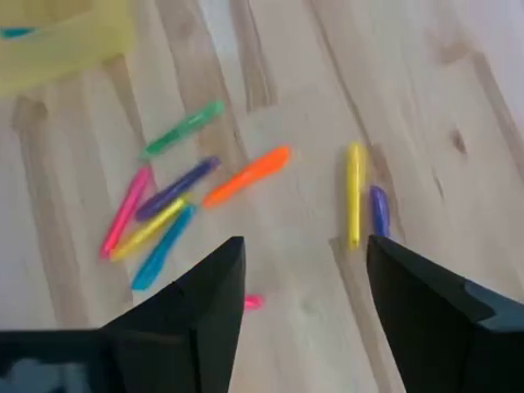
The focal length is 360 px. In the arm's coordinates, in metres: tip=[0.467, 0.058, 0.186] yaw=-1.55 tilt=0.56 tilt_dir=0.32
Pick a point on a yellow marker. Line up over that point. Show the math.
Yellow marker: at (355, 194)
Where the gripper would land: (334, 256)
Offset right in the picture ≈ 0.018 m
Offset up in the picture ≈ 0.049 m
Picture right, in the arm's axes = (cos(yaw), sin(yaw)) = (cos(-1.55), sin(-1.55)) = (0.021, -1.000)
Picture up, in the arm's axes = (-sin(yaw), cos(yaw)) = (1.000, 0.021)
Move = offset right · picture right + offset up · picture up = 0.018 · (0.021, -1.000) + 0.049 · (1.000, 0.021) = (0.049, -0.017) m
Target = tip + move = (0.467, 0.058) + (0.049, -0.017) = (0.516, 0.041) m
Length of the move = √(0.049² + (-0.017)²) = 0.052 m
Lined up before moving (within 0.02 m)? 0.052 ≥ 0.02, so no
